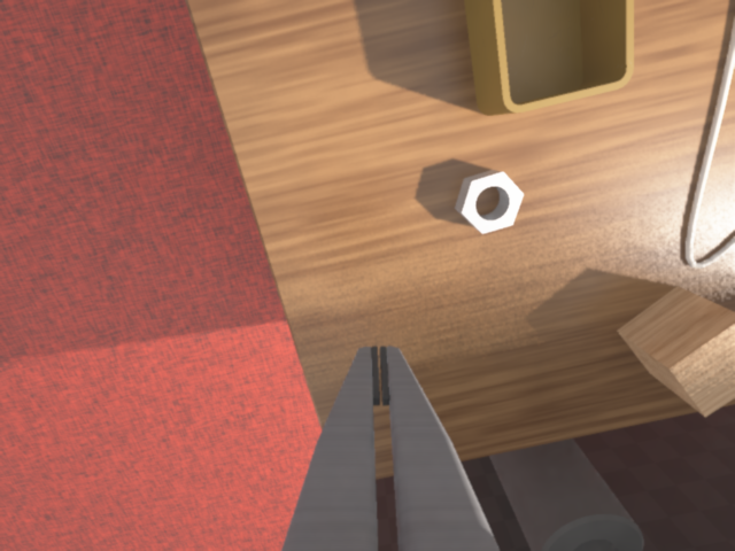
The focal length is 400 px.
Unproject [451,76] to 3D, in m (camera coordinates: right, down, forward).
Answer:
(0.048, -0.113, 0.228)

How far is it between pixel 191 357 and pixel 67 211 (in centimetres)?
50.7

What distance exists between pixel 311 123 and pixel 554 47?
14.1cm

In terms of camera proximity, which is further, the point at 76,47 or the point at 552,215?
the point at 76,47

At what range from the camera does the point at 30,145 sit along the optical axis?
989 millimetres

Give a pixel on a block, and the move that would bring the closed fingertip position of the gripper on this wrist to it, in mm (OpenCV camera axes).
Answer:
(687, 348), offset (189, 16, 90)

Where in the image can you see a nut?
(501, 210)

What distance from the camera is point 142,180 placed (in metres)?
1.03

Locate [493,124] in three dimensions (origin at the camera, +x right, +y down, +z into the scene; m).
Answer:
(0.074, -0.089, 0.238)

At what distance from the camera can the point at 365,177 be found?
24.5 cm

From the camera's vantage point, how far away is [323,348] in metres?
0.28

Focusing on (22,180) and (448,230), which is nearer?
(448,230)

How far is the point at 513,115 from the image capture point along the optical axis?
0.24 metres

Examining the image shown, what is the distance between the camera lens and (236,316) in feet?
3.83

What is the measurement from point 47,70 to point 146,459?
114.6cm

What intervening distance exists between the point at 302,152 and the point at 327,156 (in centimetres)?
1.5

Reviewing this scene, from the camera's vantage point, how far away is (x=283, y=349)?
121.3 centimetres

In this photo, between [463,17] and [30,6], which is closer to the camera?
[463,17]

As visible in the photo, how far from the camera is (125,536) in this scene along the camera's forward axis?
1429mm
